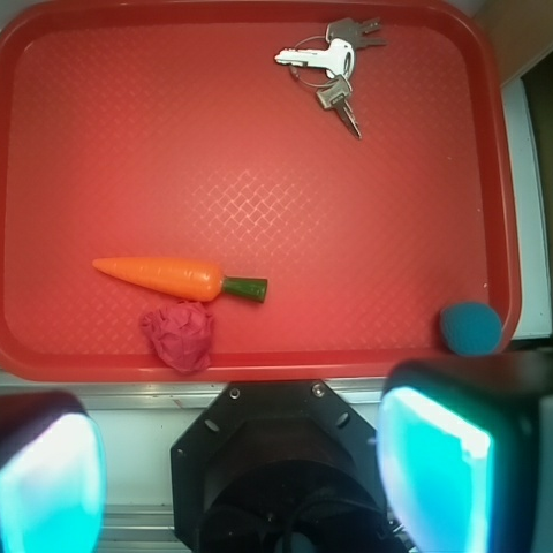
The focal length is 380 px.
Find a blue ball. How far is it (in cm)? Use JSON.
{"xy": [469, 326], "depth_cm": 26.1}
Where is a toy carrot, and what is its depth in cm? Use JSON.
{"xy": [176, 278], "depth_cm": 26.4}
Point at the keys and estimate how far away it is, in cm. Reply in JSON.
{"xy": [326, 65], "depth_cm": 29.2}
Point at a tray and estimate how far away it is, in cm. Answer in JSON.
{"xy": [241, 138], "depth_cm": 29.3}
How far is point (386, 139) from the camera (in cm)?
29.6
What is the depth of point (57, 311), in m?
0.282
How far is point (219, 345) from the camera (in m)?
0.284
